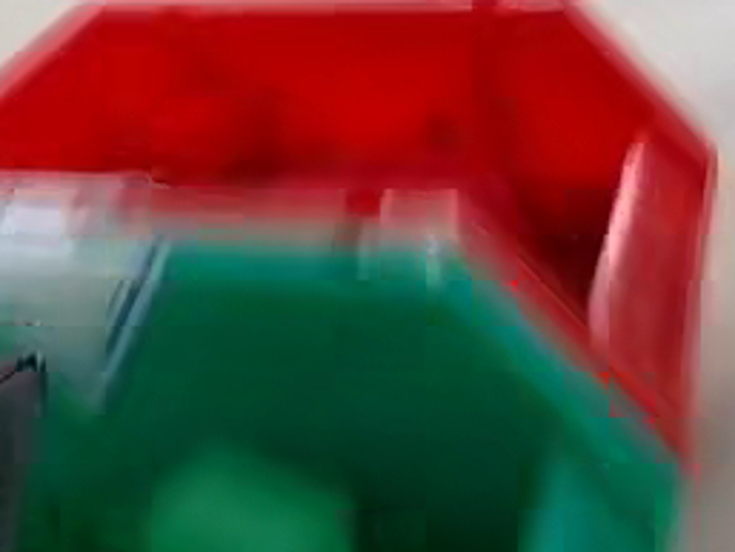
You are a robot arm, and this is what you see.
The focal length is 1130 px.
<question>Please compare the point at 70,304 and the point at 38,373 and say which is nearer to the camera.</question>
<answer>point at 38,373</answer>
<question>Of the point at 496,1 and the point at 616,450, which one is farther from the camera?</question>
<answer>point at 496,1</answer>
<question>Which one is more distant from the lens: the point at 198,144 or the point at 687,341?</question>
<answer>point at 198,144</answer>
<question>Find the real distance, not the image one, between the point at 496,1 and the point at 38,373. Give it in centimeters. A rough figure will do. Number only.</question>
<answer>21</answer>
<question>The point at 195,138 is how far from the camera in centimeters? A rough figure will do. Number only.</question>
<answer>32</answer>
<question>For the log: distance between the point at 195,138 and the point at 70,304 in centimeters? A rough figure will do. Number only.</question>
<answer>12</answer>
